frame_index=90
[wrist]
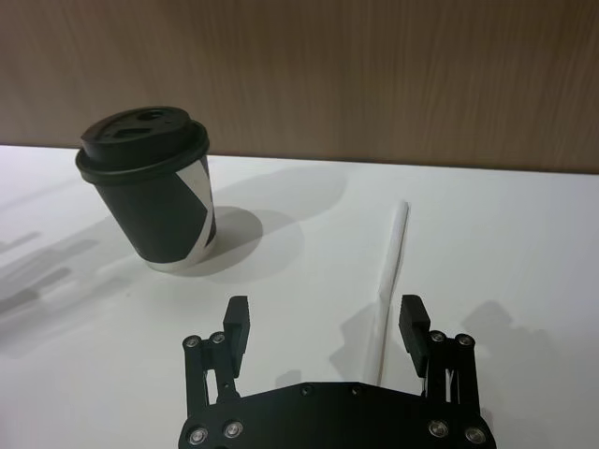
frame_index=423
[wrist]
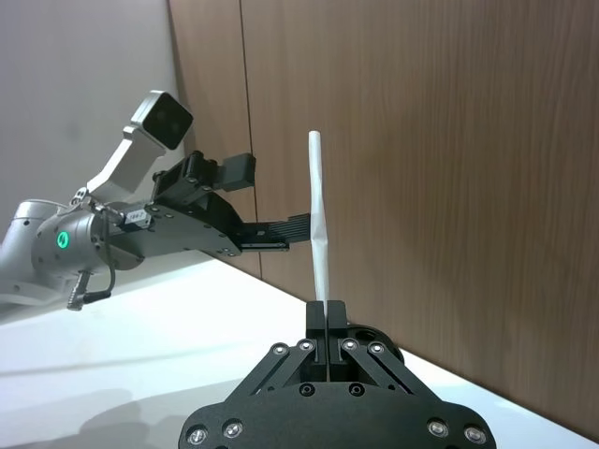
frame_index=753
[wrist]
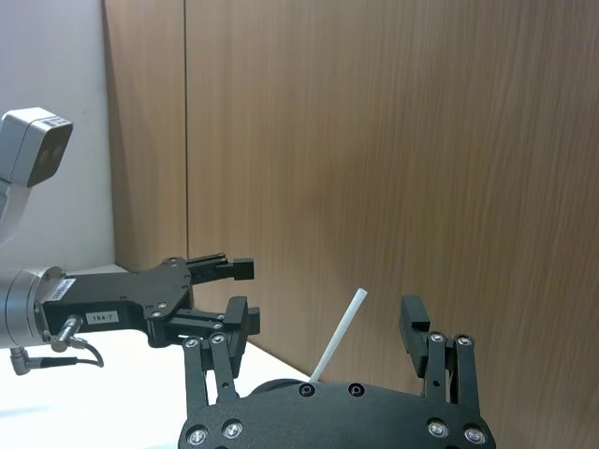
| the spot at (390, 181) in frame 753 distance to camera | 407 millimetres |
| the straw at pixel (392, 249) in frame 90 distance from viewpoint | 295 millimetres |
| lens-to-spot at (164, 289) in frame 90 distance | 277 millimetres |
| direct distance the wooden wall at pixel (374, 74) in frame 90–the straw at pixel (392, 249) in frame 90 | 175 millimetres |
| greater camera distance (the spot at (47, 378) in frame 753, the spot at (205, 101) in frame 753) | the spot at (205, 101) in frame 753 |
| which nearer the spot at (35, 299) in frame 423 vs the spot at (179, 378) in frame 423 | the spot at (35, 299) in frame 423 |
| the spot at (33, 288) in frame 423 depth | 320 millimetres |
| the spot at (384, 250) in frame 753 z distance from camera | 427 millimetres |
